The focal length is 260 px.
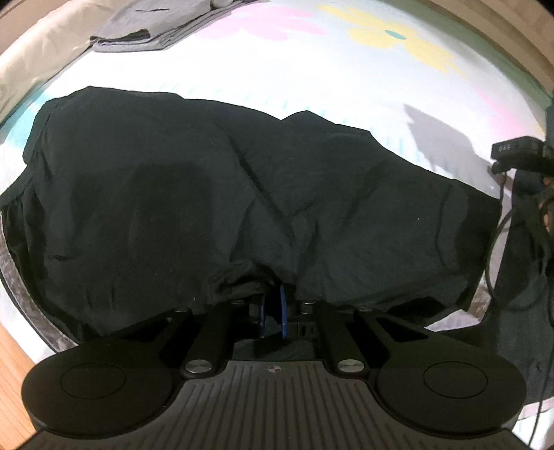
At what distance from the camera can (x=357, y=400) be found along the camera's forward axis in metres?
0.05

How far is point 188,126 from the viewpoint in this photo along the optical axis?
183 mm

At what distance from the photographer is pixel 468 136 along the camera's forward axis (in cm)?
27.8

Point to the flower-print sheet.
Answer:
(311, 69)

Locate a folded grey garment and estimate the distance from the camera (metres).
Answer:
(152, 27), 0.257 metres

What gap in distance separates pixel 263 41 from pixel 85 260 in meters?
0.36

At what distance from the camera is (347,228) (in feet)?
0.51

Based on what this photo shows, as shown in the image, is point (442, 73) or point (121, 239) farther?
point (442, 73)

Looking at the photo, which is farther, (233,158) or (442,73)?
(442,73)

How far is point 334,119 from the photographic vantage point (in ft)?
0.81

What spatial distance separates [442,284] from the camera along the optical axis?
0.476 feet

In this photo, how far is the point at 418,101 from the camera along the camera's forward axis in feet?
0.95

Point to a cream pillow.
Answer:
[31,72]

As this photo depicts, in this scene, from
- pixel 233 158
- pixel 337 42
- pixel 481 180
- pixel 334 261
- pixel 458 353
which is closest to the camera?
pixel 458 353

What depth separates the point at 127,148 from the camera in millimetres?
174

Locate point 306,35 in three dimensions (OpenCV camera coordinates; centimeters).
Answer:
(5.1, -31.9, 32.9)

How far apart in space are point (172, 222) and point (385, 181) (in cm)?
14.5

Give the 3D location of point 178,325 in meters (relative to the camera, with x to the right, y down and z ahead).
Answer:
(-0.032, 0.031, 0.077)

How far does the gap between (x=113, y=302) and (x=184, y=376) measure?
0.12 metres

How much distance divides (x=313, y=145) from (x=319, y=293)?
0.338 ft
